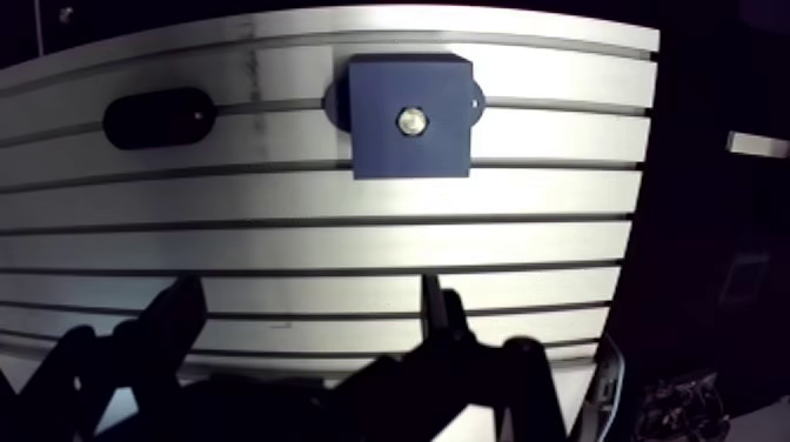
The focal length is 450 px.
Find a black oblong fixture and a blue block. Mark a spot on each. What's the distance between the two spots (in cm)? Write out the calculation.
Black oblong fixture: at (162, 119), depth ≈ 31.1 cm
Blue block: at (399, 81), depth ≈ 25.6 cm
Offset in the image plane ≈ 18.2 cm
Depth offset = 31.1 - 25.6 = 5.5 cm
Distance = sqrt(offset in the image plane^2 + depth offset^2) = sqrt(18.2^2 + 5.5^2) = 19.0 cm
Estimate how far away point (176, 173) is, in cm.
35.3
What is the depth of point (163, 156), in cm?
34.1
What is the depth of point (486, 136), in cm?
34.3
